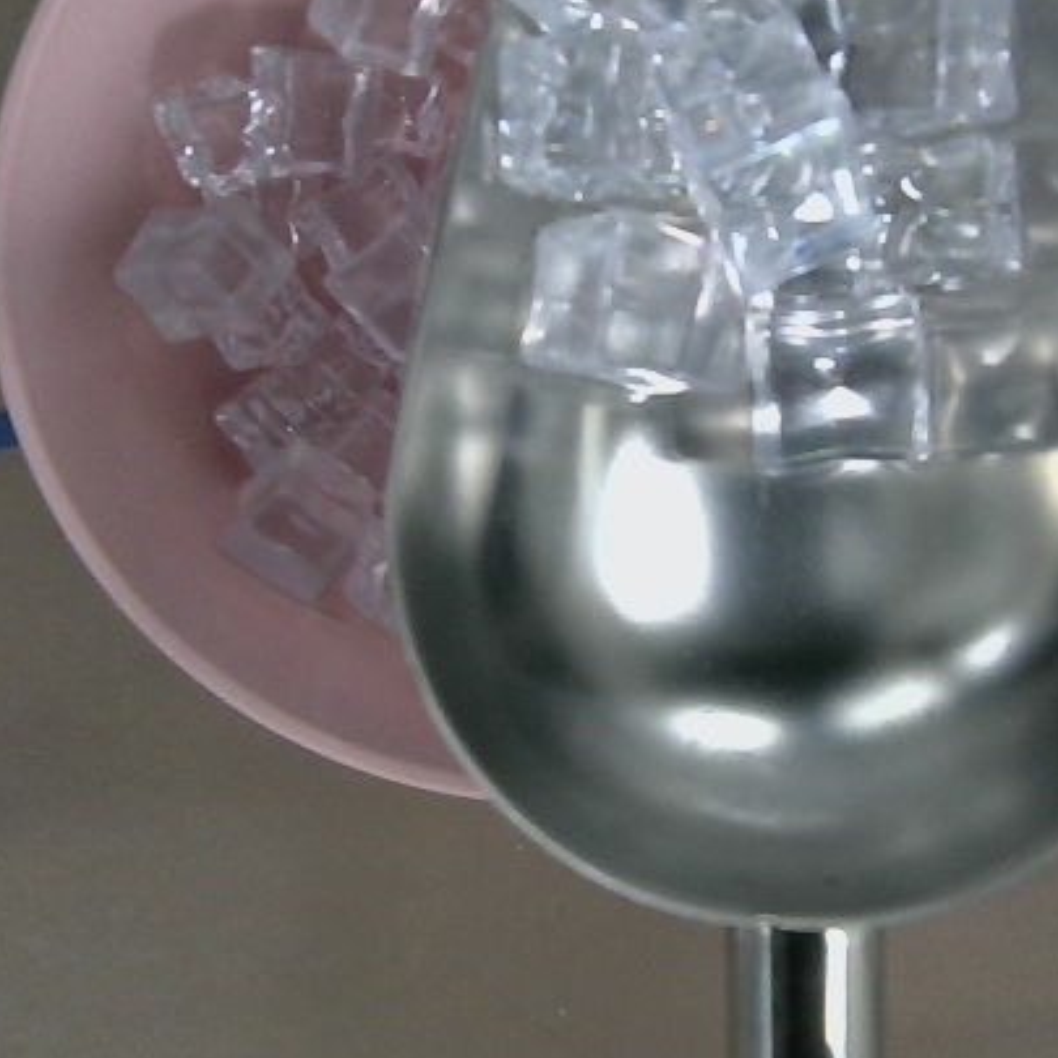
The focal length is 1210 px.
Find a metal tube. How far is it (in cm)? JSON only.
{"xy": [805, 986], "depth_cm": 12.2}
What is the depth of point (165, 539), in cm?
23.3
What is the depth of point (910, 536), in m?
0.153
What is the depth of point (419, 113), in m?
0.252
